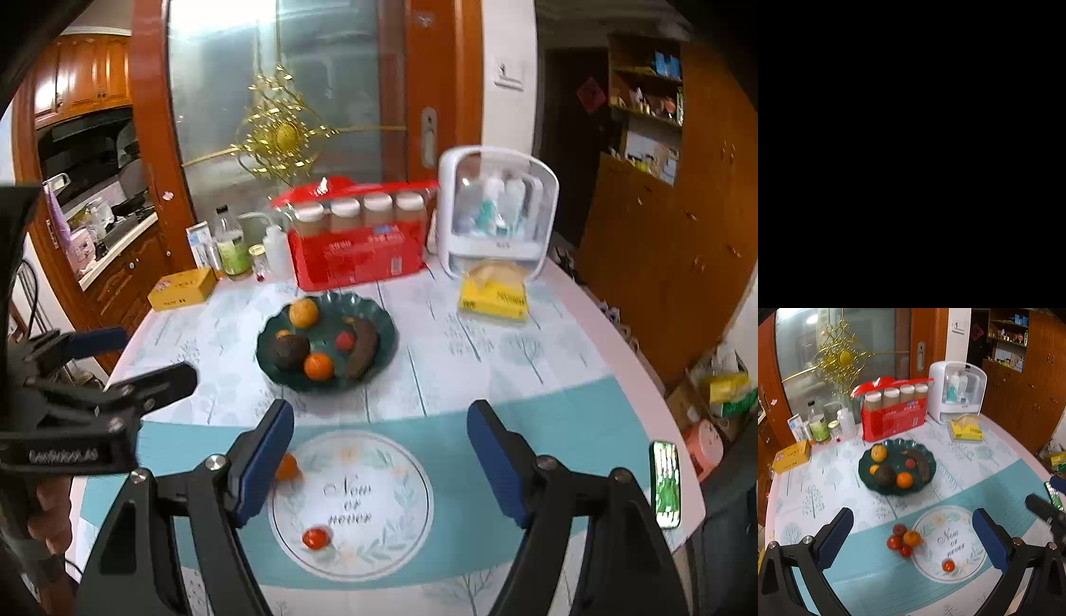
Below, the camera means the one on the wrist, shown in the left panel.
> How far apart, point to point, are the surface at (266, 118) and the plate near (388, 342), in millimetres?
601 millimetres
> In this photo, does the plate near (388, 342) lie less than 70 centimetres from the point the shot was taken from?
yes
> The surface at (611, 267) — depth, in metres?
1.578 metres
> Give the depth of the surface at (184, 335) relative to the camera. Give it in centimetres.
52.7 centimetres
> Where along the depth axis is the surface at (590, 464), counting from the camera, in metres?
0.299 metres
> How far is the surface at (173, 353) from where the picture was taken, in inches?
19.2 inches
